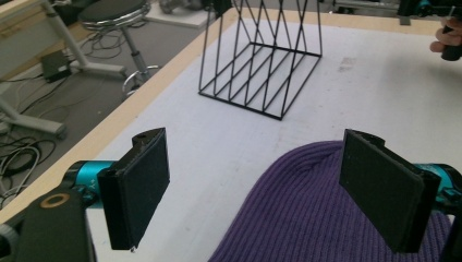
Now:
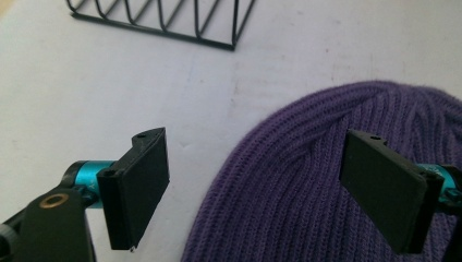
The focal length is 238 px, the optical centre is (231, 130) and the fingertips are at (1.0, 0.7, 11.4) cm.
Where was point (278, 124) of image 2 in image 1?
[297, 152]
